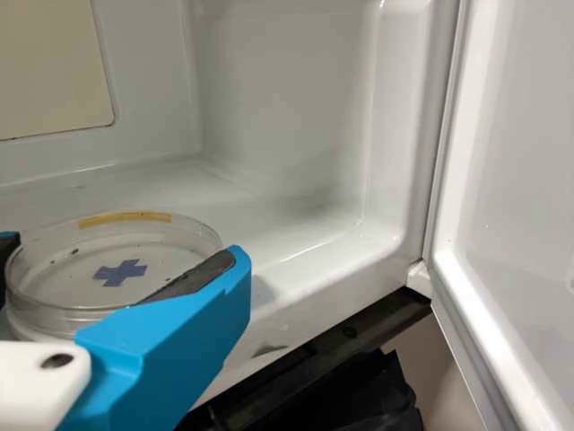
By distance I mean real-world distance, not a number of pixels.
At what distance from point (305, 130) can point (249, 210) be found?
7.2 cm

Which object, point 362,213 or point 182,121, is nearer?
point 362,213

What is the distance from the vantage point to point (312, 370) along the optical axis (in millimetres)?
219

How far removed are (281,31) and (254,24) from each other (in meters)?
0.033

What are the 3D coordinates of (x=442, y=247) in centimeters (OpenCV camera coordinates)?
(9.4, 2.0, 24.4)

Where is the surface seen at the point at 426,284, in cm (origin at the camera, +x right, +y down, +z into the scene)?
(8.7, 4.3, 25.2)

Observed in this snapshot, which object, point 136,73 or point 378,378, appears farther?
point 136,73

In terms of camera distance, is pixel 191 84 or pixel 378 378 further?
pixel 191 84

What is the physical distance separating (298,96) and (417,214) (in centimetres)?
12.1

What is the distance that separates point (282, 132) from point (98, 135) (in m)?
0.169

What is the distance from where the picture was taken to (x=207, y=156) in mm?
408

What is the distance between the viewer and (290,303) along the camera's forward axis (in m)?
0.204

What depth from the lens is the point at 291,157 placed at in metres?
0.314

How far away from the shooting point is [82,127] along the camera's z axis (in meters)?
0.350

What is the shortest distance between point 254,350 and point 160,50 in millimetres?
284

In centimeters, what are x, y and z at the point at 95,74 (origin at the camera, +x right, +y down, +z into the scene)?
(-15.9, -11.6, 33.9)

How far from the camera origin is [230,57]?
13.65 inches

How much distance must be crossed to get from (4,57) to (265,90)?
7.60 inches

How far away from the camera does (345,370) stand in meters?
0.232

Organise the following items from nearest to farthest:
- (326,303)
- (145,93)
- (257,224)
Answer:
(326,303) → (257,224) → (145,93)

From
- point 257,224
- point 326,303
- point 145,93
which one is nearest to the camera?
point 326,303

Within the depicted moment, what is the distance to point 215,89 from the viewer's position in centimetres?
37.5

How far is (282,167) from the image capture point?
326 mm
